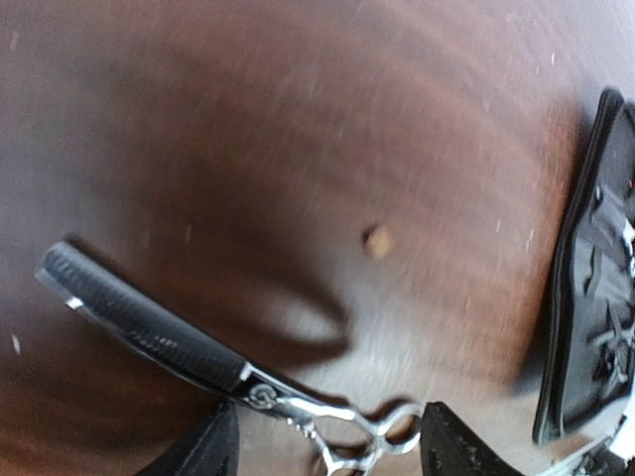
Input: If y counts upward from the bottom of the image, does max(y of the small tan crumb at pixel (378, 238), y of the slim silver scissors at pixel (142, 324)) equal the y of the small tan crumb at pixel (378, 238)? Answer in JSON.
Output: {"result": "yes"}
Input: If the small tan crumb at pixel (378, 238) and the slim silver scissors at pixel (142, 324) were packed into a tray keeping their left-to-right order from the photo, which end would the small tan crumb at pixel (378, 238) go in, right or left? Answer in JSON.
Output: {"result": "right"}
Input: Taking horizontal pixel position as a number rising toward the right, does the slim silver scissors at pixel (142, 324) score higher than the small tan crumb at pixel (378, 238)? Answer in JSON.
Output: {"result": "no"}
